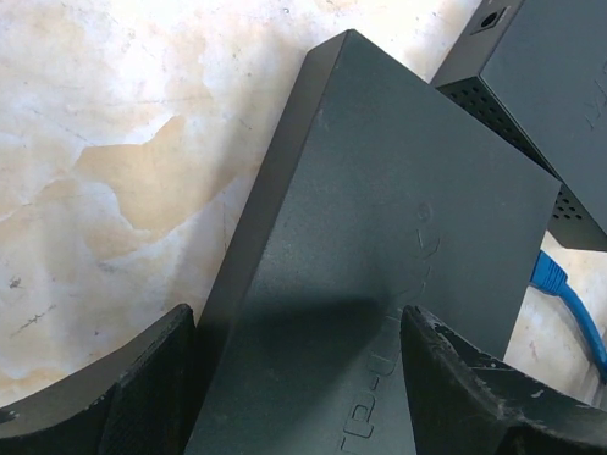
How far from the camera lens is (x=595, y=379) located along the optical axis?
24.4 cm

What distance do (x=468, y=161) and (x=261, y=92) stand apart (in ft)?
0.220

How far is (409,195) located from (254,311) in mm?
57

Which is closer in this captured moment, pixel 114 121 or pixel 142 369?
pixel 142 369

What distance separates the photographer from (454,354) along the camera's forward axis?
10.5 centimetres

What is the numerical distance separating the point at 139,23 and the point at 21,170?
1.98 inches

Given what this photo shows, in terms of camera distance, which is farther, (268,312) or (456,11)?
(456,11)

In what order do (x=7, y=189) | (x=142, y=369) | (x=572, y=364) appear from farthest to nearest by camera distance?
(x=572, y=364)
(x=7, y=189)
(x=142, y=369)

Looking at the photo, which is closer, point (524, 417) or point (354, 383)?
point (524, 417)

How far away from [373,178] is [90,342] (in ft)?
0.294

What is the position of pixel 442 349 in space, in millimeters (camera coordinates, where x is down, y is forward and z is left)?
(26, 109, -29)

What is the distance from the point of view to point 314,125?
0.462 ft

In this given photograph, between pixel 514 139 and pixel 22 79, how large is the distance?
0.503 feet

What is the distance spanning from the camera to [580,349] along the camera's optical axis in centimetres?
23.8

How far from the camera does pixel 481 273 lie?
0.170 meters

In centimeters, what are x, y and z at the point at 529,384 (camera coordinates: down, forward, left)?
(2.8, 9.1, -3.9)

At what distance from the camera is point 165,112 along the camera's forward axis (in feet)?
0.487

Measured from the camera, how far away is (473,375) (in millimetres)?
93

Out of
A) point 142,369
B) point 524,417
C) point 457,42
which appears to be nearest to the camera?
point 524,417

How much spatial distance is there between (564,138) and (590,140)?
0.014 meters

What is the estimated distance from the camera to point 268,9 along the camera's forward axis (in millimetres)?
162

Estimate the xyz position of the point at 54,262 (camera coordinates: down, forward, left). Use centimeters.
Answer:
(0.9, 13.6, 6.5)

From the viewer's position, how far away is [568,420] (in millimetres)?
70
